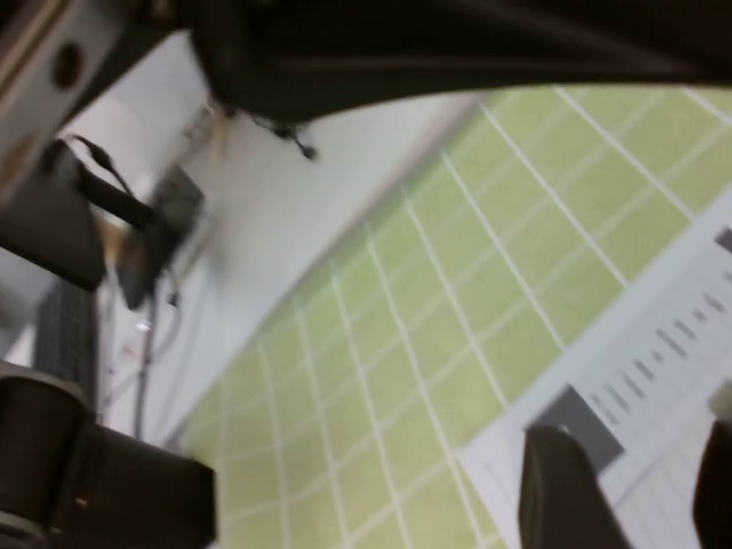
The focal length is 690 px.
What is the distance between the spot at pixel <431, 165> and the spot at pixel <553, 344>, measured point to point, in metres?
I'd say 0.182 metres.
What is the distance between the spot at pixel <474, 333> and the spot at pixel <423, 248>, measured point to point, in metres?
I'd say 0.083 metres.
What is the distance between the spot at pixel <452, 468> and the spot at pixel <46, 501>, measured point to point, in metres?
I'd say 0.223 metres.
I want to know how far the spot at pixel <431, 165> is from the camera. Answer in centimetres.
It's about 45.4 centimetres away.
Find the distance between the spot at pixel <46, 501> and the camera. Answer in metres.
Close to 0.380 metres.
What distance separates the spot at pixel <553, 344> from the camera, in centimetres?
31.2 centimetres or so.
